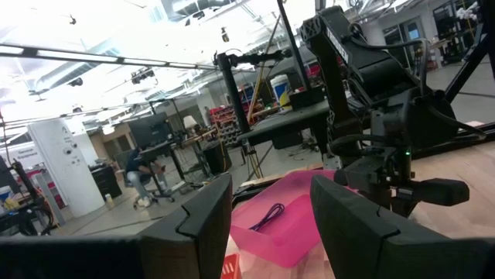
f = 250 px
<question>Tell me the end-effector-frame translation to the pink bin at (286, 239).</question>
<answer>right 2.0 inches; down 9.7 inches; forward 9.7 inches</answer>
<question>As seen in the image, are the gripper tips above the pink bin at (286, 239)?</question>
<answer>yes</answer>
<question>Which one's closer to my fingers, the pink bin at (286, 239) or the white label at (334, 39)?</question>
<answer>the pink bin</answer>
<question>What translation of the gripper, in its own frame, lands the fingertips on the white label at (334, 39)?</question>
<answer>right 5.6 inches; up 2.9 inches; forward 15.3 inches</answer>
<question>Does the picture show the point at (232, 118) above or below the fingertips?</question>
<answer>above</answer>
